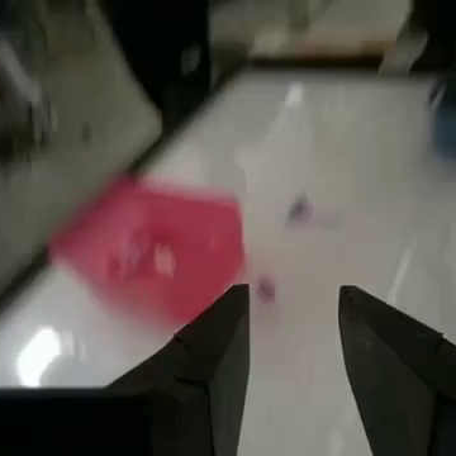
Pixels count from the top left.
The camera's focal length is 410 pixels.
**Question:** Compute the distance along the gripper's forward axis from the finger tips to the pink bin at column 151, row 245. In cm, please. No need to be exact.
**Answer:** 35

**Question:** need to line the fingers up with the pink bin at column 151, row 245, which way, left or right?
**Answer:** left

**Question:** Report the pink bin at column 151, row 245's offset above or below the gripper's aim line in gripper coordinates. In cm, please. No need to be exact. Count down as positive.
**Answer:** 13

